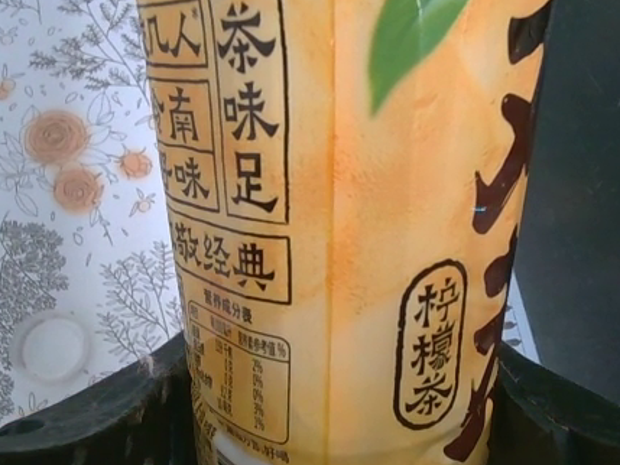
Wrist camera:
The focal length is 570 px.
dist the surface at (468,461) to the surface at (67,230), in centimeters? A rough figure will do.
Approx. 32 centimeters
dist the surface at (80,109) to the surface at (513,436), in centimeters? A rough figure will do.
Approx. 37 centimeters
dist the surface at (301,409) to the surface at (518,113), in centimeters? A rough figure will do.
Approx. 5 centimeters
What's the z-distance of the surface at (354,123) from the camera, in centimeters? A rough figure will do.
Approx. 6 centimeters
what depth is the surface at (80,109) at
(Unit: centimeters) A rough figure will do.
Approx. 39 centimeters
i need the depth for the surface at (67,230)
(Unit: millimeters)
Approx. 354 millimeters
